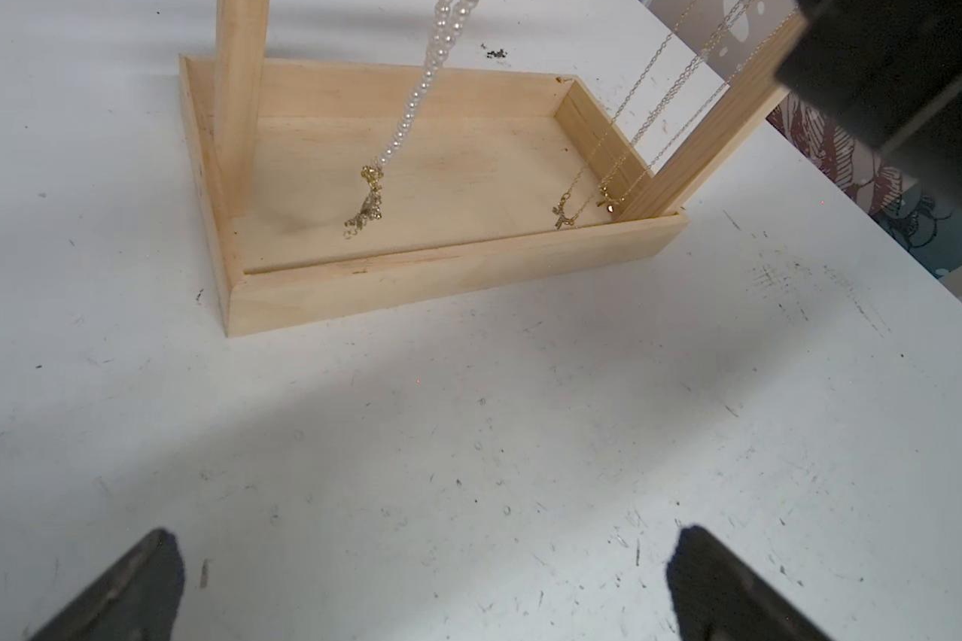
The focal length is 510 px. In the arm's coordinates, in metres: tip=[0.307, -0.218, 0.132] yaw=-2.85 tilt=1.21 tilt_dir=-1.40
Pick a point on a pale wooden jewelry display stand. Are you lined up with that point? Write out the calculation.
Pale wooden jewelry display stand: at (288, 124)
Spot straight below the gripper: (314, 640)
Offset right in the picture ~ -0.055 m
Offset up in the picture ~ 0.254 m
Picture right, in the arm's axes = (cos(yaw), sin(yaw)) = (cos(-2.85), sin(-2.85)) = (-0.958, -0.287)
Picture up, in the arm's axes = (-sin(yaw), cos(yaw)) = (0.287, -0.958)
Move = offset right * picture right + offset up * picture up = -0.055 * (-0.958, -0.287) + 0.254 * (0.287, -0.958) = (0.126, -0.228) m
Goal = tip + move = (0.307, -0.218) + (0.126, -0.228) = (0.433, -0.446) m
Length of the move = sqrt(0.126**2 + (-0.228)**2) = 0.260 m
Lined up (within 0.02 m)? 0.260 >= 0.02, so no
